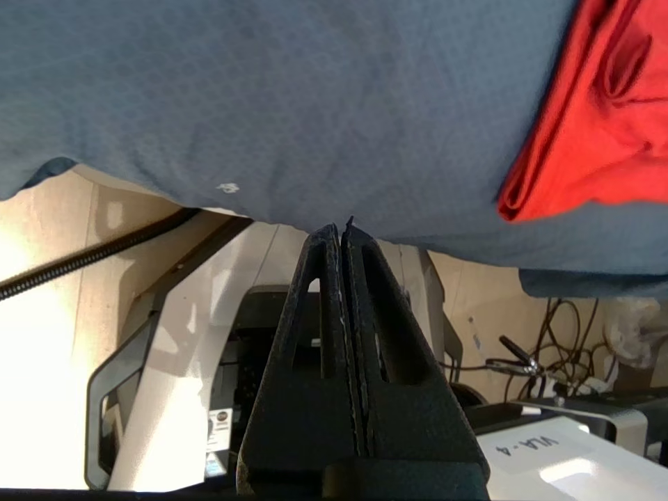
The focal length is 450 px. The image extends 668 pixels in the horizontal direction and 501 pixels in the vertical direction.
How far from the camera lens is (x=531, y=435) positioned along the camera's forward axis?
37.4 centimetres

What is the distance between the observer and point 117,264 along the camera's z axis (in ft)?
2.194

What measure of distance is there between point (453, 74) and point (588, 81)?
86 mm

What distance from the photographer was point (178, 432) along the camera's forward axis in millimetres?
512

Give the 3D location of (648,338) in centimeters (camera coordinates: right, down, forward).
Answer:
(86.5, 24.4, 130.5)

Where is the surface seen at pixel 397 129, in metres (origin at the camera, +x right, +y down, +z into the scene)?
(0.034, -0.067, 0.255)

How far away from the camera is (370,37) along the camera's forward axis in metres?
0.218

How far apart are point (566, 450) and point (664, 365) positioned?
1220 mm

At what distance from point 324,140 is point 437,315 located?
0.511 meters

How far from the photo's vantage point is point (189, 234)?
721mm

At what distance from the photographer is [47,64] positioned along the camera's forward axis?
6.84 inches

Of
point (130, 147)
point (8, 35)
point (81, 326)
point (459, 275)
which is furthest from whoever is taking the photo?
point (459, 275)

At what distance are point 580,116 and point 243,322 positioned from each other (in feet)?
1.337

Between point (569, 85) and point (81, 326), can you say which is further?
point (81, 326)

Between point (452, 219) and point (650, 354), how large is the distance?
4.285 feet

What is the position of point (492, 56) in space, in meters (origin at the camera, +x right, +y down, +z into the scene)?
(0.085, -0.105, 0.253)

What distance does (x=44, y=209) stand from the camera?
608 millimetres

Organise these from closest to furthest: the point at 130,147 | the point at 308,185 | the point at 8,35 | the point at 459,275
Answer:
the point at 8,35 < the point at 130,147 < the point at 308,185 < the point at 459,275

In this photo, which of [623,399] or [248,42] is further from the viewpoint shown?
[623,399]

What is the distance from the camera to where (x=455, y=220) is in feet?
1.126

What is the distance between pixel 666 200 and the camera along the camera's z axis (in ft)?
1.179

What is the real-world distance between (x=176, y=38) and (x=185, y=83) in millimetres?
19

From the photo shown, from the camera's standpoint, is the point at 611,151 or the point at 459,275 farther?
the point at 459,275
